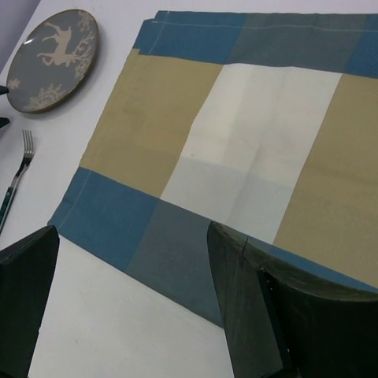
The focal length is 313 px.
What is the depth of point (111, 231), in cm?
40.0
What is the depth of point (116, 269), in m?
0.381
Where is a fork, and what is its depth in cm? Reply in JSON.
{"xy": [7, 201], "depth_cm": 50.9}
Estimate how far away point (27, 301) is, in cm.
10.9
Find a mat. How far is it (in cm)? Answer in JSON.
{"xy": [245, 134], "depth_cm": 35.2}
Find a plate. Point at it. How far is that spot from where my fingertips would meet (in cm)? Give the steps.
Where the fingertips would meet: pixel (132, 231), depth ≈ 14.9 cm
Plate: pixel (53, 59), depth ≈ 57.1 cm
Forward = object depth - fingertip depth = 57.1 - 14.9 = 42.2 cm
Right of the fingertips ≈ -15.9 cm
Down from the fingertips ≈ -26.2 cm
Total distance = sqrt(forward^2 + right^2 + down^2) = sqrt(42.2^2 + (-15.9)^2 + (-26.2)^2) = 52.2 cm
